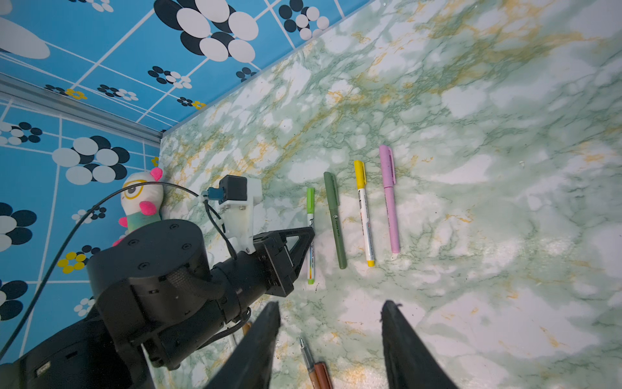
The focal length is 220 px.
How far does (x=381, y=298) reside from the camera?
10.93 inches

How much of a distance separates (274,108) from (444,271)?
0.39 metres

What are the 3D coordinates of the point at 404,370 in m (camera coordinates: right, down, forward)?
(0.023, 0.052, 0.066)

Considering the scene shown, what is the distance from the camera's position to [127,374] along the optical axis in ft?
0.57

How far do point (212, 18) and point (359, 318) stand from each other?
0.55 m

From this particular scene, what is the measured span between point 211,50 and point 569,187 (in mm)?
621

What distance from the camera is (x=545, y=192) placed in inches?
8.61

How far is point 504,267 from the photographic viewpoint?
22.4cm

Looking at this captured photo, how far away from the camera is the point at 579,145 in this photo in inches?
8.35

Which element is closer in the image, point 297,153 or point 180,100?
point 297,153

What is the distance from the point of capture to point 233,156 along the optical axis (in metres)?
0.48

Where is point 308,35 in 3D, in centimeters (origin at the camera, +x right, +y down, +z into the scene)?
(-4.1, -29.9, 44.9)

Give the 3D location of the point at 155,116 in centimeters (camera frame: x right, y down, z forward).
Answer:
(-52.1, -20.6, 65.1)

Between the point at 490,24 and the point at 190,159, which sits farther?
the point at 190,159

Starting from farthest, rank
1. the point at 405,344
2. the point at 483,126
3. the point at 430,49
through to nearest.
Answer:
the point at 430,49, the point at 483,126, the point at 405,344

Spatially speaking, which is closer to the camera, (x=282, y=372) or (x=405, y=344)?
(x=405, y=344)

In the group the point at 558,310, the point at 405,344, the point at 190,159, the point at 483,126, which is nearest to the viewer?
the point at 405,344

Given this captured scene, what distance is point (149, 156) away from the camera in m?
0.72

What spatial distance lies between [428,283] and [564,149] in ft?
0.62

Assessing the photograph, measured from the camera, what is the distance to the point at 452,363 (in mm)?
232

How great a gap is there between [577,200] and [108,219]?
3.093 feet

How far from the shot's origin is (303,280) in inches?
13.33

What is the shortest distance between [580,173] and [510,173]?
0.05 meters
